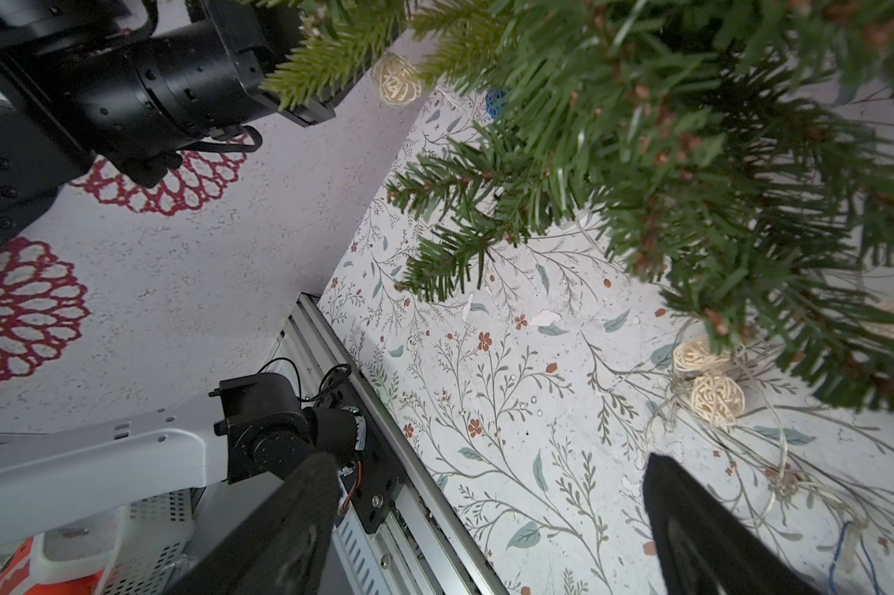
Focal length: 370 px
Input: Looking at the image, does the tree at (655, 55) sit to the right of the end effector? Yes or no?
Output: yes
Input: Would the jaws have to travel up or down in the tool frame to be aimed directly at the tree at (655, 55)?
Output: up
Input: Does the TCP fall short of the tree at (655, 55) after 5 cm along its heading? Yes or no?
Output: no
